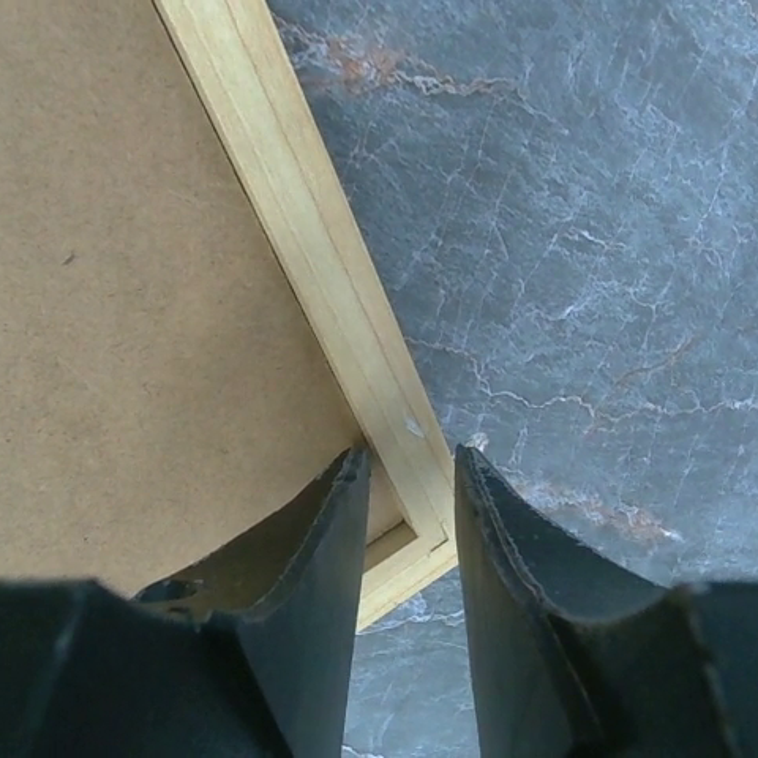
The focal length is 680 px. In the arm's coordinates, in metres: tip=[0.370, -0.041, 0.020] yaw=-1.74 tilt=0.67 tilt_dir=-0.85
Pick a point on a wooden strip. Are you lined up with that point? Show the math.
Wooden strip: pixel (221, 30)
Spot straight below the gripper: (403, 457)
Offset right in the image ~ -0.030 m
Offset up in the image ~ 0.083 m
Image right, in the arm's axes = (cos(yaw), sin(yaw)) = (cos(-1.74), sin(-1.74)) = (-0.168, -0.986)
Image up, in the arm's axes = (-sin(yaw), cos(yaw)) = (0.986, -0.168)
Move = offset right * image right + offset up * image up = -0.030 * (-0.168, -0.986) + 0.083 * (0.986, -0.168) = (0.087, 0.016) m
New position = tip + move = (0.370, -0.041) + (0.087, 0.016) = (0.457, -0.025) m
Distance to move = sqrt(0.087**2 + 0.016**2) = 0.088 m
Lined up (within 0.02 m)? 0.088 >= 0.02, so no
